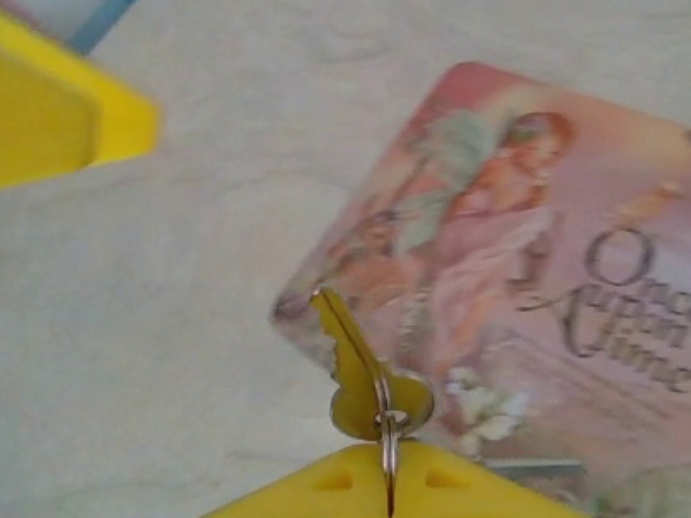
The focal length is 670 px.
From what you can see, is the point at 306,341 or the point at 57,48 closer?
the point at 57,48

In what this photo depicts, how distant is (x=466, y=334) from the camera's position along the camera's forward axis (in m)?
0.293

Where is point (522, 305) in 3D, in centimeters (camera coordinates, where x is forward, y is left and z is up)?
(28.8, -7.7, -2.0)

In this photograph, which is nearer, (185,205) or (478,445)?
(478,445)

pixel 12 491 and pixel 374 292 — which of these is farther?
pixel 12 491

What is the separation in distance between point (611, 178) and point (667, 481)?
130 millimetres

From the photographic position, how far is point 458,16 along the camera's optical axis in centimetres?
49.3

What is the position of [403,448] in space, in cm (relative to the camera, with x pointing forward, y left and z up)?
(8.7, -0.8, -2.5)

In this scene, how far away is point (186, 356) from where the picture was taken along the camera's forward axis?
0.459m

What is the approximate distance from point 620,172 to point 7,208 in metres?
0.538

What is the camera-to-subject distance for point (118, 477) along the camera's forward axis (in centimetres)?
44.0

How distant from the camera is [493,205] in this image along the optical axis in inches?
12.35

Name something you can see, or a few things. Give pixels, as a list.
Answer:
- key [350, 362]

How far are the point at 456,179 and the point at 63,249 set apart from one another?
36.9 cm

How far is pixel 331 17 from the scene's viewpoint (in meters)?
0.551

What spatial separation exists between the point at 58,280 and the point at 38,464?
14.5 centimetres

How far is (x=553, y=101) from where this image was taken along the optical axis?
0.324 meters

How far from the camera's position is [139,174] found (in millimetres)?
564
